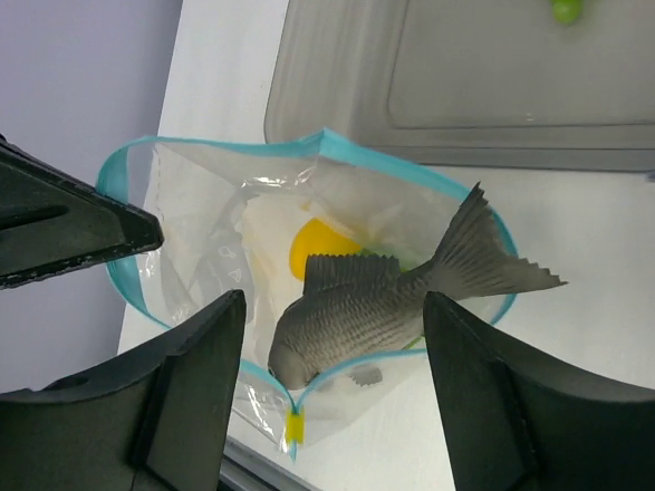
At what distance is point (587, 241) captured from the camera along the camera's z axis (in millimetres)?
299

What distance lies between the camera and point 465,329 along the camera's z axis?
10.5cm

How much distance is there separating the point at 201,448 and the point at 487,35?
386 millimetres

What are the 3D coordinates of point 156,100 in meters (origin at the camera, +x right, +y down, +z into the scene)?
(-0.296, -0.251, 0.761)

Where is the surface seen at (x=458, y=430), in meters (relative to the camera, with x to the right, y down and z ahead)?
(0.033, 0.046, 0.108)

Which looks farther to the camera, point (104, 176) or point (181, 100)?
point (181, 100)

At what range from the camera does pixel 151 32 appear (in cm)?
74.3

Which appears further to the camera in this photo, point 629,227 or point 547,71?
point 547,71

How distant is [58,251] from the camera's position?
6.99 inches

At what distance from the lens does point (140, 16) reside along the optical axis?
2.381ft

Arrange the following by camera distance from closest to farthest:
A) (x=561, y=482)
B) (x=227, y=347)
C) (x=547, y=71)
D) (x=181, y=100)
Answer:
(x=561, y=482) < (x=227, y=347) < (x=547, y=71) < (x=181, y=100)

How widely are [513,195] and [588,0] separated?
154mm

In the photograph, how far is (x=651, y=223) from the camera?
277mm

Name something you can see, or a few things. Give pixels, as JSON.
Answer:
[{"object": "yellow fruit", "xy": [320, 247]}, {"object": "grey-silver fish", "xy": [369, 309]}]

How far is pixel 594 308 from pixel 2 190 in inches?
13.28

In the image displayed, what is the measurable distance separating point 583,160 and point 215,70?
51.3cm

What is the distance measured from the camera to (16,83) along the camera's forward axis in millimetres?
609

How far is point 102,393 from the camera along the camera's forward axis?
0.216ft
